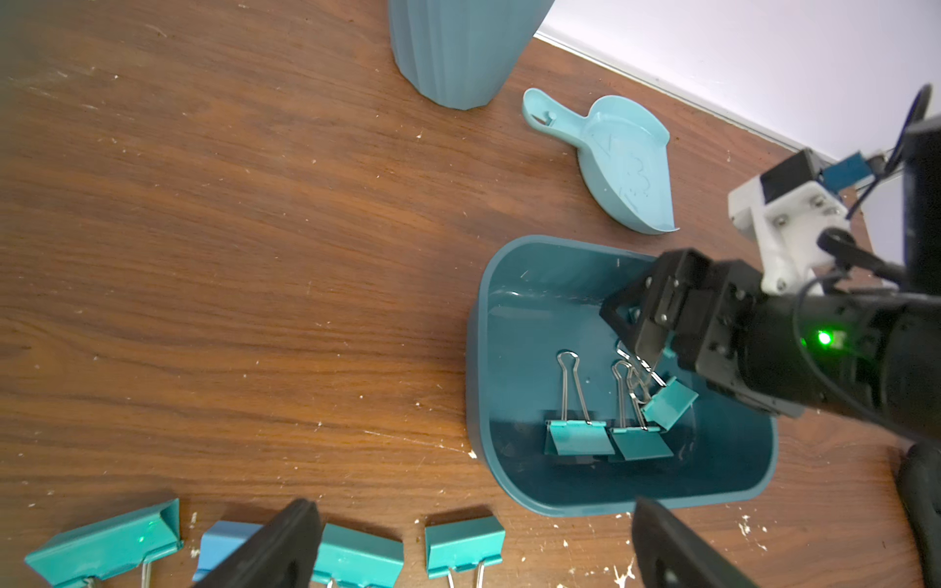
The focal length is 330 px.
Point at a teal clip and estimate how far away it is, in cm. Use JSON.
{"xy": [462, 546], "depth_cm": 21.5}
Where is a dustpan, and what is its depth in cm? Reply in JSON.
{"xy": [619, 137], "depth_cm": 37.3}
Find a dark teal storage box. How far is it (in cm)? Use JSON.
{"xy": [547, 282], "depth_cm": 28.0}
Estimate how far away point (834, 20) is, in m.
0.39
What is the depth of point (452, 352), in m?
0.26
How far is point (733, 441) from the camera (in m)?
0.27
